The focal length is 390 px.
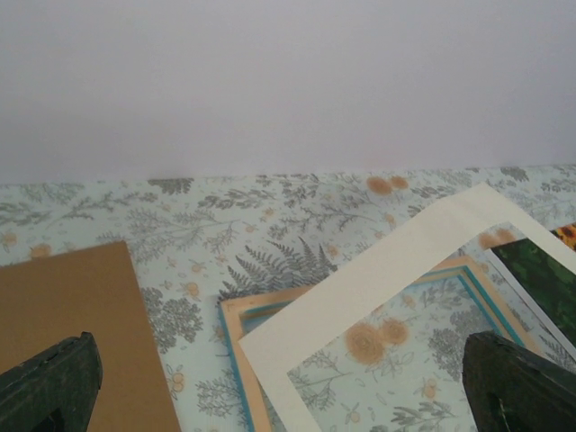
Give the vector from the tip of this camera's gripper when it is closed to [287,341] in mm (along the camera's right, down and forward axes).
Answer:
(1, 79, 256)

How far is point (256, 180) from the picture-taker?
21.61 inches

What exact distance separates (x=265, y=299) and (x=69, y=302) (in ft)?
0.627

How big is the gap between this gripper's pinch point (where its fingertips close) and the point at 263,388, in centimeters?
28.1

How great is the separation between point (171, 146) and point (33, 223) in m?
0.177

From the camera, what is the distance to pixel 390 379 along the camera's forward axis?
40.1cm

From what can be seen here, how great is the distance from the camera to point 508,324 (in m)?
0.462

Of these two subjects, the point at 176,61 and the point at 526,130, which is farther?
the point at 526,130

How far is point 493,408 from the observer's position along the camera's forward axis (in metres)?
0.084

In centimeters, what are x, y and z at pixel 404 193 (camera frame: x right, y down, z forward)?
(17.9, -3.6, 60.9)

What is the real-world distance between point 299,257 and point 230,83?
0.218 metres

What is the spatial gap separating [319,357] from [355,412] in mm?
60

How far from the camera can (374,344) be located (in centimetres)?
42.4

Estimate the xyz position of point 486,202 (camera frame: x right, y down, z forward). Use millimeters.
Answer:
(193, -13, 386)

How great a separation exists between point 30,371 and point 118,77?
1.255ft

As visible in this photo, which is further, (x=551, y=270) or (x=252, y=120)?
(x=551, y=270)

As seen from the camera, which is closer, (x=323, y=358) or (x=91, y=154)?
(x=323, y=358)

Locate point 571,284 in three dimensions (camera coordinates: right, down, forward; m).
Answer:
(0.397, 0.097, 0.560)

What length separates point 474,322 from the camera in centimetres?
47.5

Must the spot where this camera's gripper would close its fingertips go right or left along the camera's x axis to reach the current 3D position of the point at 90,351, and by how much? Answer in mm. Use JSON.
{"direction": "left", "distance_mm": 45}

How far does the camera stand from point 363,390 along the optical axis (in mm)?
386

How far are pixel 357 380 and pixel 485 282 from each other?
0.223 m

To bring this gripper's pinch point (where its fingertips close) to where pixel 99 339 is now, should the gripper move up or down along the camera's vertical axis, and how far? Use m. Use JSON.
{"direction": "down", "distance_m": 0.080}

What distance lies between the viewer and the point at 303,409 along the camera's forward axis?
0.327 m

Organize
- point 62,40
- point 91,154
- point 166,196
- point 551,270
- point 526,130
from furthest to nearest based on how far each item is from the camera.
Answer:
point 526,130 > point 551,270 > point 166,196 > point 91,154 > point 62,40

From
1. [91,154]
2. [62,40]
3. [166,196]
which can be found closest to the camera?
[62,40]

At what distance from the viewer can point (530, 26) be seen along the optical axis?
0.497 meters
